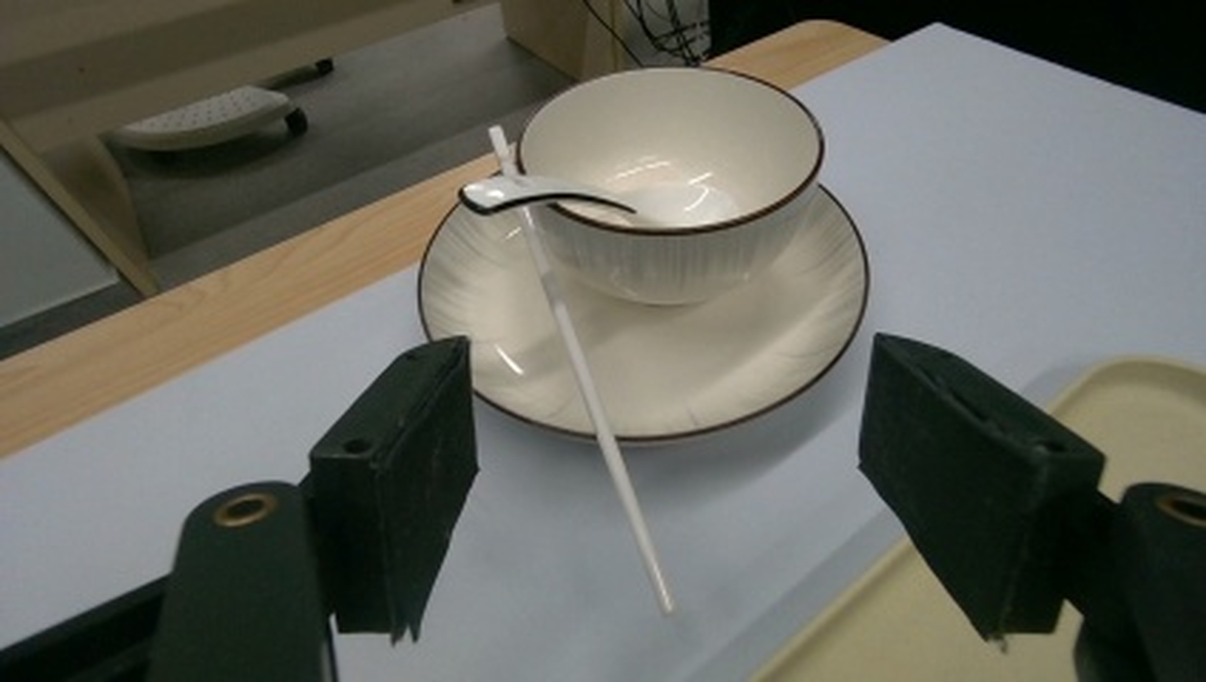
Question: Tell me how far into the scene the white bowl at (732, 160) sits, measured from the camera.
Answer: Its depth is about 26 centimetres.

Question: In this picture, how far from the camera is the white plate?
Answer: The white plate sits about 24 centimetres away.

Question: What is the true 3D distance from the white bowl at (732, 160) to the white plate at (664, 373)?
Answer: Around 10 centimetres, point to point.

